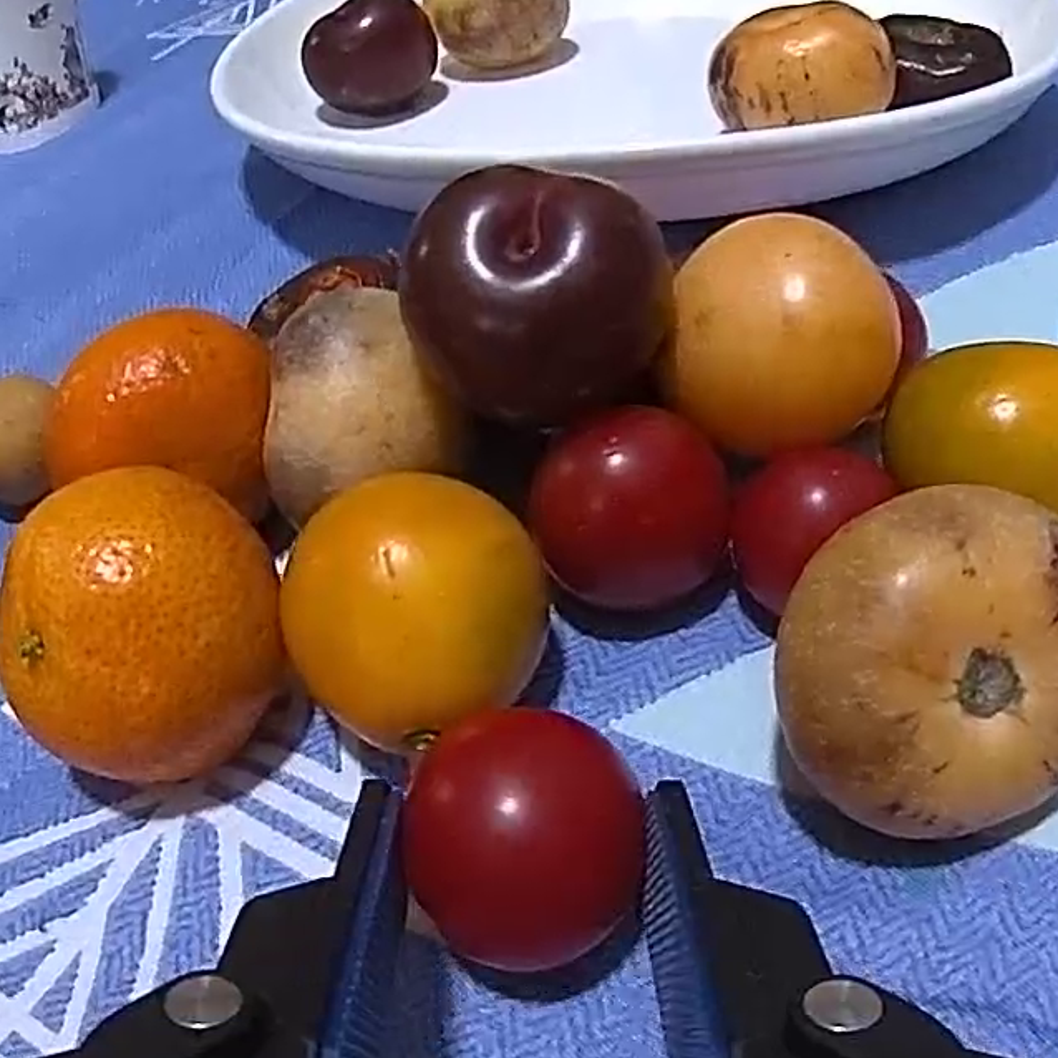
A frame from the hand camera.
After a horizontal flip of the picture, which one should I tell a viewer is the rightmost, the orange speckled fruit at <138, 601> or the dark purple-brown fruit at <534, 279>? Answer in JSON.
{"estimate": "the orange speckled fruit"}

If a spotlight sweeping sideways lit the white paper cup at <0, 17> first and then the small bright red tomato-like fruit at <524, 848>, which way was it moving, left or right? Answer in JSON.
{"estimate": "right"}

In an unaltered print of this photo, which half, left or right, should you tell a friend to check for the white paper cup? Answer in JSON.
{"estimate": "left"}

To move the view from the orange speckled fruit at <138, 601> over to the small bright red tomato-like fruit at <524, 848>, should the frame pan left or right? Answer in JSON.
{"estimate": "right"}

A scan reads the image's pixels row by row starting from the top. Which does it reach first, the white paper cup or the orange speckled fruit at <138, 601>? Answer in JSON.
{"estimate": "the white paper cup"}

To get the orange speckled fruit at <138, 601> sharp after focusing on the white paper cup, would the focus have to move farther out? Answer in JSON.
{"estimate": "no"}

